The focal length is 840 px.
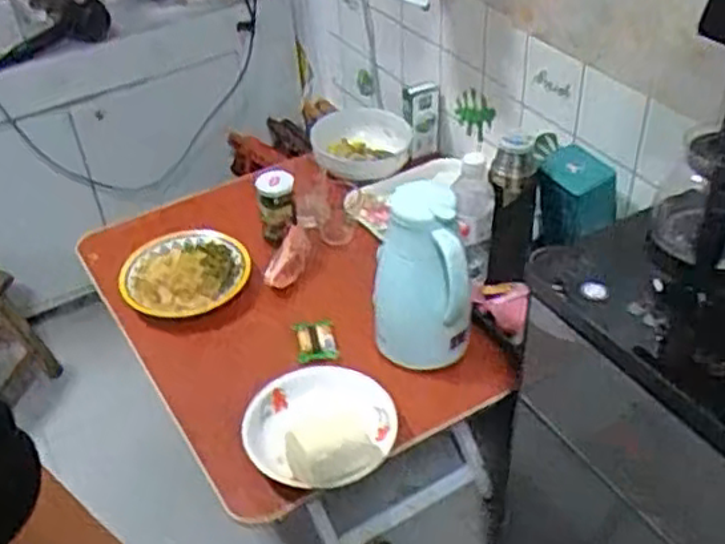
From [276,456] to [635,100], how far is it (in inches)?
25.89

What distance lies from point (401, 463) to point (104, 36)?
1105 mm

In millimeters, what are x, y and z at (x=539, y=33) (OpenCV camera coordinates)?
(250, -337, 1191)

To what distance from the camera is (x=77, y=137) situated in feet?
5.879

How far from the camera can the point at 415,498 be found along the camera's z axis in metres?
1.456

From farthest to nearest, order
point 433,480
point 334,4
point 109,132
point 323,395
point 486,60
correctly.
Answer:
point 109,132
point 334,4
point 433,480
point 486,60
point 323,395

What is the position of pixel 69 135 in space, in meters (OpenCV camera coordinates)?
(-0.623, -0.292, 1.777)

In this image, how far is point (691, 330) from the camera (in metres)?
0.830

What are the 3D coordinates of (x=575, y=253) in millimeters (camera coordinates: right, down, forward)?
(280, -25, 1109)

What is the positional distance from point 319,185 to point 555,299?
61.9cm

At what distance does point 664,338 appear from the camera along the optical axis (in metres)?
0.807

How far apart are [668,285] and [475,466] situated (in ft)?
1.976

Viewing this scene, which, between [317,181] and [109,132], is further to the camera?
[109,132]

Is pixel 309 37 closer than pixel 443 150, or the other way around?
pixel 443 150

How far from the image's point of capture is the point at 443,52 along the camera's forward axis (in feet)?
4.586

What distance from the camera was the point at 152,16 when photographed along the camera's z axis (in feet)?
5.961

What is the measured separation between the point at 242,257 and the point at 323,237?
6.41 inches

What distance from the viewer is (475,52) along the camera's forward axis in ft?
4.390

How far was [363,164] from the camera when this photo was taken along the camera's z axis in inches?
56.83

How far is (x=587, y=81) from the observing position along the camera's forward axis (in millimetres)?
1167

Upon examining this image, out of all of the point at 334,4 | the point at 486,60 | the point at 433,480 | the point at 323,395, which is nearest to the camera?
the point at 323,395

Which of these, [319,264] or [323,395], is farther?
[319,264]

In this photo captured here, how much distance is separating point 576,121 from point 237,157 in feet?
2.892
